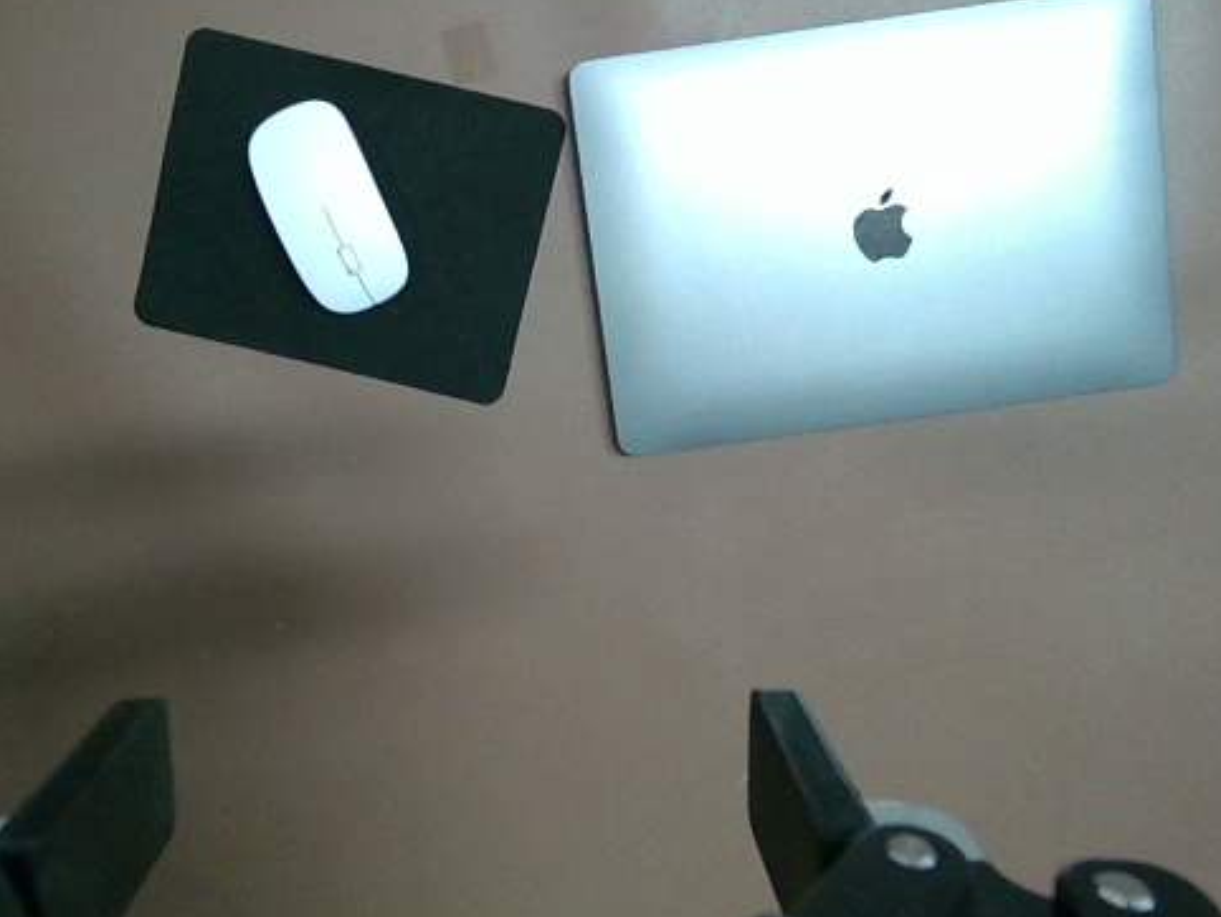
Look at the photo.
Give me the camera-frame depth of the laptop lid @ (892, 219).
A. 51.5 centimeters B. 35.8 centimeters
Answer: A
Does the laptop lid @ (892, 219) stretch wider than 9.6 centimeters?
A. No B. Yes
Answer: B
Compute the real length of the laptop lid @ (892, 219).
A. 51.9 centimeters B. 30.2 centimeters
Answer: B
